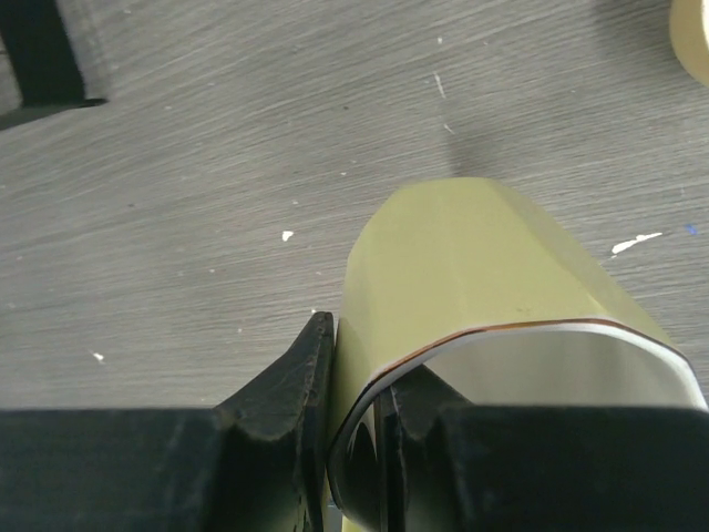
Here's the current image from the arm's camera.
<question>Depth estimate for the spot at <494, 280>, please. Answer in metres. Format: JSON</question>
<answer>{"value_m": 0.097}</answer>
<question>depth of the spot at <320, 285>
Answer in metres. Format: JSON</question>
<answer>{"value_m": 0.369}</answer>
<question>Does the spot at <414, 305> fall at a range of less than 0.06 m from the camera? Format: JSON</question>
<answer>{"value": false}</answer>
<question>Compute the depth of the spot at <493, 472> in camera coordinates. Answer in metres. Format: JSON</question>
<answer>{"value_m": 0.031}</answer>
<question>What's the distance from my viewpoint to the spot at <540, 303>, in metres? Format: JSON</question>
<answer>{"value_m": 0.090}</answer>
